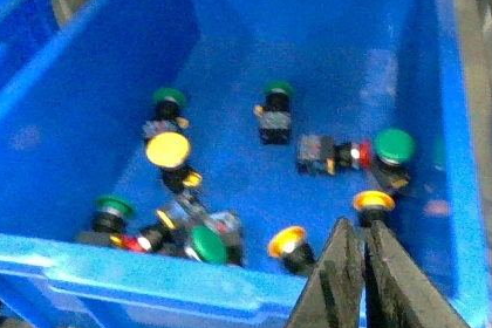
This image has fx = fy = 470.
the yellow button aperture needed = 4.2 centimeters
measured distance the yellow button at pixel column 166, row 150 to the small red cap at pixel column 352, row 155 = 18.8 centimeters
